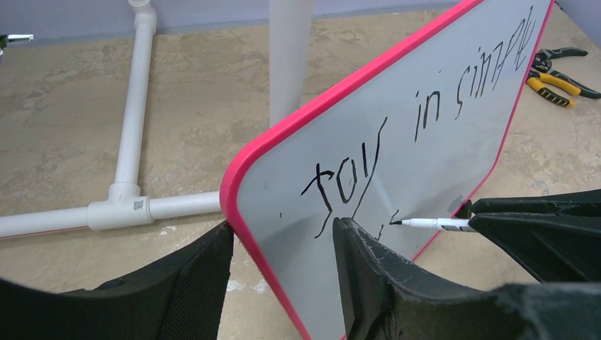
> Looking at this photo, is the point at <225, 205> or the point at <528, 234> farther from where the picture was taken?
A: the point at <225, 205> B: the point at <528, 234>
B
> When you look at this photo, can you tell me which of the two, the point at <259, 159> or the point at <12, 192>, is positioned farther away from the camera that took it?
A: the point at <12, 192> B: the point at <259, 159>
A
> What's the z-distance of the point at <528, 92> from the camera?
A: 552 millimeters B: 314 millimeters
A
